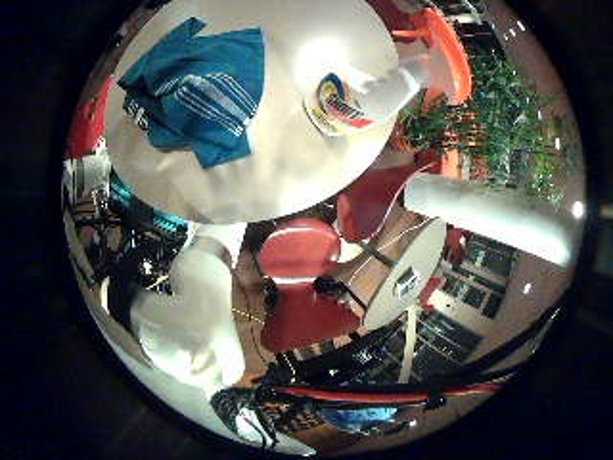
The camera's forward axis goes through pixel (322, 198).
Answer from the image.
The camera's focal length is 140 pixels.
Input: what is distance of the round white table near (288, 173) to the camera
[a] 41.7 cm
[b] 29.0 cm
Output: [b] 29.0 cm
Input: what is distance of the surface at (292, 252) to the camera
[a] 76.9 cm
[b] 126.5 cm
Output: [a] 76.9 cm
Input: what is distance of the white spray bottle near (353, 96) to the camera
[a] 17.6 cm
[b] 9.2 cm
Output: [a] 17.6 cm
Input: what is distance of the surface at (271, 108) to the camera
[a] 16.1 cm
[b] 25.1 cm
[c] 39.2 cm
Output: [b] 25.1 cm
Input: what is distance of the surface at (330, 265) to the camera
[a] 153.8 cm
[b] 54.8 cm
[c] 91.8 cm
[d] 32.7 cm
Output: [c] 91.8 cm
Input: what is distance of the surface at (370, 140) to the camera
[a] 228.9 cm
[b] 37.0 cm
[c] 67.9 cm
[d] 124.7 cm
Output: [b] 37.0 cm
